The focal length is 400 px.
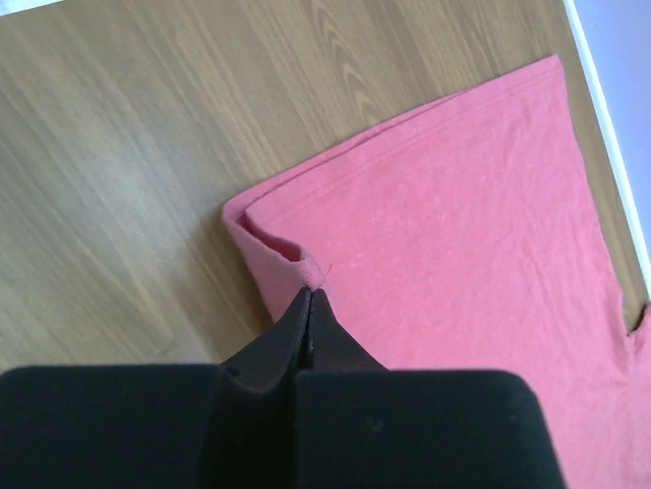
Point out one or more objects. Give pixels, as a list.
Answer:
- hem (290, 267)

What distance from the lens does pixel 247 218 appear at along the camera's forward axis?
0.262 meters

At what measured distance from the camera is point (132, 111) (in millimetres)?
232

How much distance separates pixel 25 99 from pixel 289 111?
0.152m

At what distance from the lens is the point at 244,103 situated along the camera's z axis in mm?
264

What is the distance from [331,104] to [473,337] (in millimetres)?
245

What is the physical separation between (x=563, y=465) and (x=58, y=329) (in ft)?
1.690

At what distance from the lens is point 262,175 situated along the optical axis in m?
0.271

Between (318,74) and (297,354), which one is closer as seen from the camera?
(297,354)

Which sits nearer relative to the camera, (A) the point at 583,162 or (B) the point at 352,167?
(B) the point at 352,167

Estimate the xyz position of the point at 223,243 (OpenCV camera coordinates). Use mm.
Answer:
(-68, -4, 258)

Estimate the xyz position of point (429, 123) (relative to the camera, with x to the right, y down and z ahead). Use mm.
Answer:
(88, -108, 343)

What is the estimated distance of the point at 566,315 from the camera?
0.447 meters

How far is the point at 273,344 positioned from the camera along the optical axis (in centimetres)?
9.2

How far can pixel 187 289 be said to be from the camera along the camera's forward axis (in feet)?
0.812

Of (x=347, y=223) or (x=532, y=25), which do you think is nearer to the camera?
(x=347, y=223)

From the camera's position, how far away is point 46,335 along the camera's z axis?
0.212 metres

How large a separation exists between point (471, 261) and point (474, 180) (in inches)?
2.97
